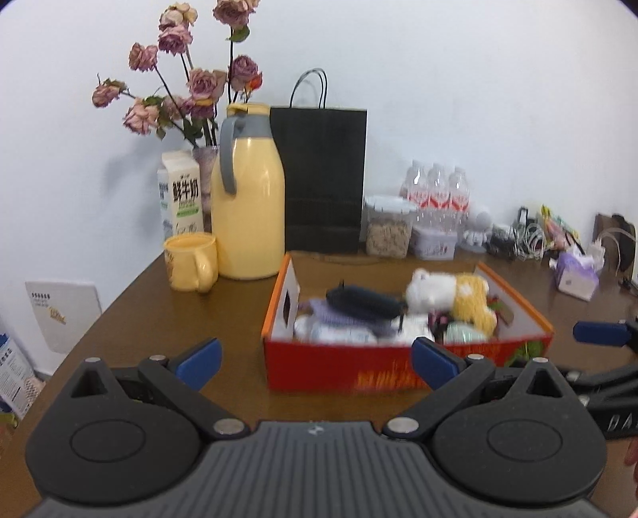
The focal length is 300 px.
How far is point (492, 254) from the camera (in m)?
0.749
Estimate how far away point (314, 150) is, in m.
0.609
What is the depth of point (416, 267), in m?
0.473
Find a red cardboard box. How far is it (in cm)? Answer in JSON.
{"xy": [295, 365], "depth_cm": 26.9}
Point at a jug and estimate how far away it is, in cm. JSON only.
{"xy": [247, 180], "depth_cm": 47.6}
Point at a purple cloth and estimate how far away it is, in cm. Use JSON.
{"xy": [319, 306], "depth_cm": 35.3}
